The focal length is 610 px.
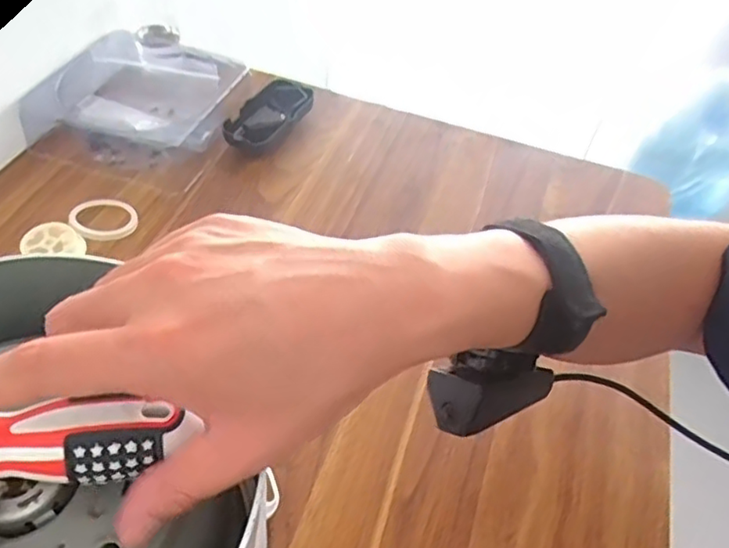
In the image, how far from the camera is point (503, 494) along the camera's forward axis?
403 millimetres

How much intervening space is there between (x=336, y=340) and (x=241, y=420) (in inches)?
1.75

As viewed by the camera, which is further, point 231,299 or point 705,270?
point 705,270

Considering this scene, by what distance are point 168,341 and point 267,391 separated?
3.9cm

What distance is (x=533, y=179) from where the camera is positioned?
24.86 inches

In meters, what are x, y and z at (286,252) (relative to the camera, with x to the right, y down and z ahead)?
(-0.030, -0.008, 0.237)

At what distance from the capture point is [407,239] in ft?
0.841

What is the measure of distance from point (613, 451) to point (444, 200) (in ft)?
0.921

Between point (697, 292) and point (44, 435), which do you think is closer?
point (44, 435)

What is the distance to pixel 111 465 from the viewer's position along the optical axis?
0.235m

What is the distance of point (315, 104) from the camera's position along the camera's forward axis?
683 millimetres

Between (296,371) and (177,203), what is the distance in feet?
1.233

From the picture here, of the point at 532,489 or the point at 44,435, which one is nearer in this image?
the point at 44,435

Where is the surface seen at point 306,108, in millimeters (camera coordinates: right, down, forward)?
(-62, -175, 648)

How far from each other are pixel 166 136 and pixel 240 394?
18.78 inches

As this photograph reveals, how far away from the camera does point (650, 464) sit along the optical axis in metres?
0.432

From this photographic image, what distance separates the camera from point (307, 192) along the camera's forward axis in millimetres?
595

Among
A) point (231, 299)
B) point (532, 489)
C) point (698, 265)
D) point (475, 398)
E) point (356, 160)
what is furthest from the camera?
point (356, 160)

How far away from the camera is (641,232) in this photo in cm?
31.3

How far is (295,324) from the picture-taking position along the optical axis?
0.221m

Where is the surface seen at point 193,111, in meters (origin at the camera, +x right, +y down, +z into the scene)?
(-0.185, -0.175, 0.659)

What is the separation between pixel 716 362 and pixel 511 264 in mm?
144

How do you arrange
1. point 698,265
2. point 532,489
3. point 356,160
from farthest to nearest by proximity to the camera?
point 356,160, point 532,489, point 698,265
